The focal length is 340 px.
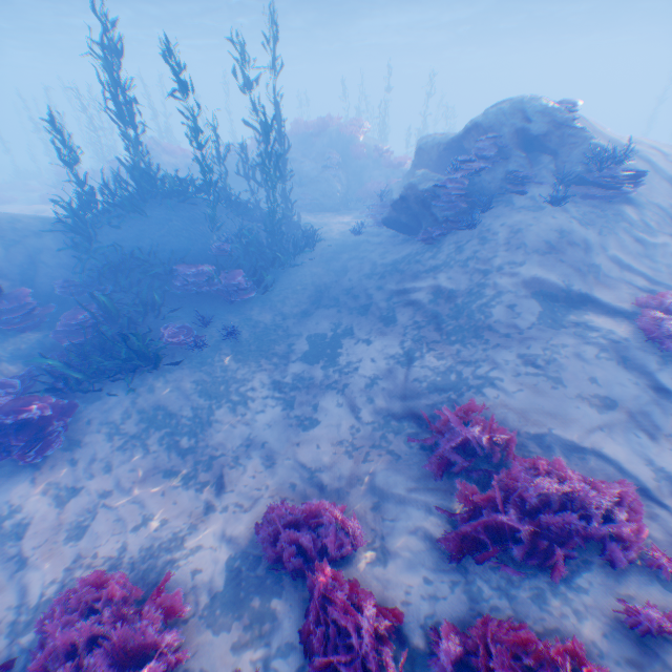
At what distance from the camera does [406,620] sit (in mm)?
3988

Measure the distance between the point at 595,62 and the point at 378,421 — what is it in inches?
3715

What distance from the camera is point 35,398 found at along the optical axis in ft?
22.8

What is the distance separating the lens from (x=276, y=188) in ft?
38.2

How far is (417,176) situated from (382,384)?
7.28m

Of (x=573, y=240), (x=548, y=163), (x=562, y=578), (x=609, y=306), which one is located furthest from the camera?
(x=548, y=163)

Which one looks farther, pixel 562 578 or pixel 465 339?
pixel 465 339

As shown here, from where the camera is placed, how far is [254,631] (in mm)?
4164

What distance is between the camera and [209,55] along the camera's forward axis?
48156 mm

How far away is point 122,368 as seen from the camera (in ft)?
27.6

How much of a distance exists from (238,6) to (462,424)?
127 ft

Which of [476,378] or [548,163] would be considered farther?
[548,163]

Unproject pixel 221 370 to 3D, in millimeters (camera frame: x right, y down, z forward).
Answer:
(-2970, 882, 8680)

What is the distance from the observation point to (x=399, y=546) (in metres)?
4.81

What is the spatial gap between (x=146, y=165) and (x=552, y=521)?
46.9 feet

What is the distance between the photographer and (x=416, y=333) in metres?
8.12

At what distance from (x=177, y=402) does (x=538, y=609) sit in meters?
7.57

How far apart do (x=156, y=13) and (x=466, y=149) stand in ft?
115

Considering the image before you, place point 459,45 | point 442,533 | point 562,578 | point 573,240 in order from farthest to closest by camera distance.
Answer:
point 459,45
point 573,240
point 442,533
point 562,578

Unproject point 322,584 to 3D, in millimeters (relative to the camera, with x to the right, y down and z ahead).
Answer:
(-160, 3023, 4090)

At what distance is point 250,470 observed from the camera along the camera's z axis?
22.1ft

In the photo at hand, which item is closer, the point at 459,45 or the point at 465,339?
the point at 465,339

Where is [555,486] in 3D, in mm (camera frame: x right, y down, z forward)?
(2836, 1943, 4332)
